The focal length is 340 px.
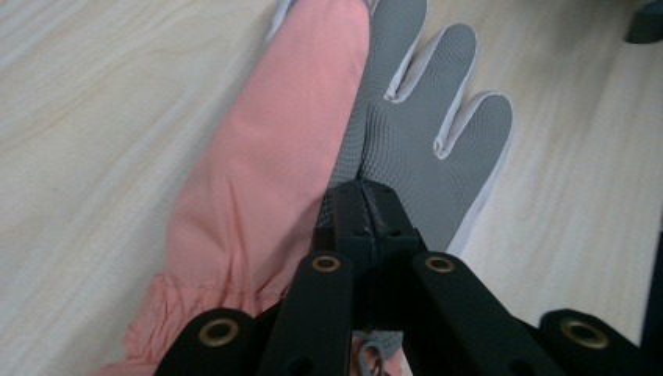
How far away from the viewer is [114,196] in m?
0.129

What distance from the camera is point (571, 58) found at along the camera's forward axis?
0.199m

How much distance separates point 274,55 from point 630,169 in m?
0.195

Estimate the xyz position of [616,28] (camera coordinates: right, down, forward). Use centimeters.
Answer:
(18.1, -10.1, 21.4)

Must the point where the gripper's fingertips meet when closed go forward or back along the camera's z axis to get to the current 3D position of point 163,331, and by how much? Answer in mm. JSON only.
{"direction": "back", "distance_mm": 19}

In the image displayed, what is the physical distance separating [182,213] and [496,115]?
0.465ft

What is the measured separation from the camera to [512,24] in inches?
7.79

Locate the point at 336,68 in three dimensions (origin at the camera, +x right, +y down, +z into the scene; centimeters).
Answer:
(0.2, -4.5, 12.7)

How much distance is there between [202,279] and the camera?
0.100 metres

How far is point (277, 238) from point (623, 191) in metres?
0.183

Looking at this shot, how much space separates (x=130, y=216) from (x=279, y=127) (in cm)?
6.7

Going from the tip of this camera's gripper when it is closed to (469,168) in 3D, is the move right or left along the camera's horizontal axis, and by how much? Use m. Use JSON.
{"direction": "right", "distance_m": 0.050}

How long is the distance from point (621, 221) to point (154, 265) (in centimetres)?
21.6

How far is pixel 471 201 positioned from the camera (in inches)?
5.47

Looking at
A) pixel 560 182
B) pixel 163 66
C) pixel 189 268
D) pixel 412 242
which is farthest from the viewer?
pixel 560 182

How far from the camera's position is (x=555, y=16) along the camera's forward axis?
0.680 feet

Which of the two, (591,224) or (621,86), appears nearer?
(591,224)

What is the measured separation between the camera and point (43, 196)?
12.4 cm

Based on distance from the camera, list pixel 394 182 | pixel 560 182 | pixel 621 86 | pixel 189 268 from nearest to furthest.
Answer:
pixel 189 268 < pixel 394 182 < pixel 560 182 < pixel 621 86

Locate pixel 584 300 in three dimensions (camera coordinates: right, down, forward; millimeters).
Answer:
(115, 51, 153)

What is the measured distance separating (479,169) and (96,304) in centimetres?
15.6

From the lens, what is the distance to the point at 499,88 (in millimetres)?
181

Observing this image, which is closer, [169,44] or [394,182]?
[394,182]

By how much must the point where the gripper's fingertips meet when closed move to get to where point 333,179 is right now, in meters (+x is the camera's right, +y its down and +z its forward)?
(-0.009, -0.011, 0.006)

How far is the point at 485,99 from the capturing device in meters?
0.162

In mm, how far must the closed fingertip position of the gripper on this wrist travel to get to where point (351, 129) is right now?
32
